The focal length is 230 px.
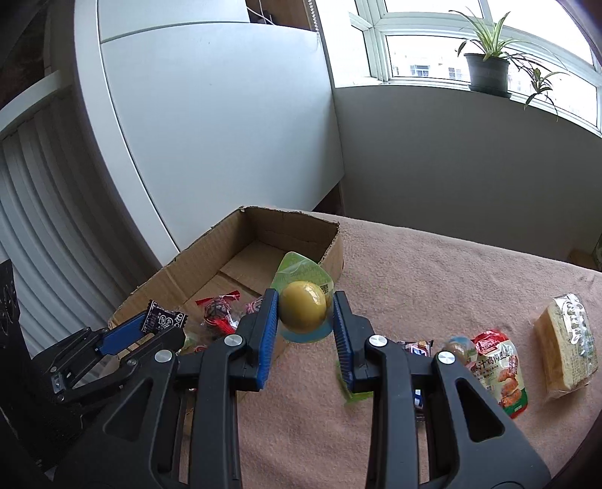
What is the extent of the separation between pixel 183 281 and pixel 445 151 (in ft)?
2.34

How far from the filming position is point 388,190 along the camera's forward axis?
0.74m

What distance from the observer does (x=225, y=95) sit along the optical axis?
335 mm

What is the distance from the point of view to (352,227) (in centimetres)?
33.8

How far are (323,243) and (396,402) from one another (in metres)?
0.23

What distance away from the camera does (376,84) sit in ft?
1.80

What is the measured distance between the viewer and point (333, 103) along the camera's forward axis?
2.131 ft

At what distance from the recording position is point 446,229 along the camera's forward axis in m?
0.69

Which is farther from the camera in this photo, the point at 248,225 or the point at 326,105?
the point at 326,105

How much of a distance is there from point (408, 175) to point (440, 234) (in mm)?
240

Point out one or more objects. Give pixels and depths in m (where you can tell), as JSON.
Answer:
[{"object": "black packet", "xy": [163, 320], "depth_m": 0.140}, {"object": "wrapped sandwich", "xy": [567, 342]}, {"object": "green wrapper", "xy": [303, 310], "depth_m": 0.107}, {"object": "red meat pouch", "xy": [498, 370]}, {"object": "pink tablecloth", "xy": [432, 271], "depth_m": 0.244}]

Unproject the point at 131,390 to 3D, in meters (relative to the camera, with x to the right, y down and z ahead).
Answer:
(-0.053, 0.047, 0.045)

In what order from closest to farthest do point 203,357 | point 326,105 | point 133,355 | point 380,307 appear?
1. point 203,357
2. point 133,355
3. point 380,307
4. point 326,105

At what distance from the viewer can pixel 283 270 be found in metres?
0.13

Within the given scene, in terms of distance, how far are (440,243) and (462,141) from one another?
0.46 metres

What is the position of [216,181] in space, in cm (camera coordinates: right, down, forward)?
(-14.6, -9.6, 37.0)

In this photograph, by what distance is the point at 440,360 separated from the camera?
6.1 centimetres

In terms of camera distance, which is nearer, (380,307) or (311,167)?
(380,307)
